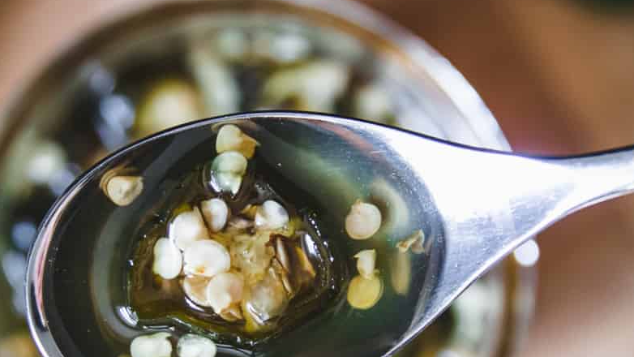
Can you estimate how wide the pale seed cluster seen at x=233, y=245 actually is? Roughly is fine. Reply in plain English. -> That'd be about 2 cm.
Which is more close to camera, the jar mouth or the pale seed cluster seen at x=233, y=245? Reply in plain English. -> the pale seed cluster
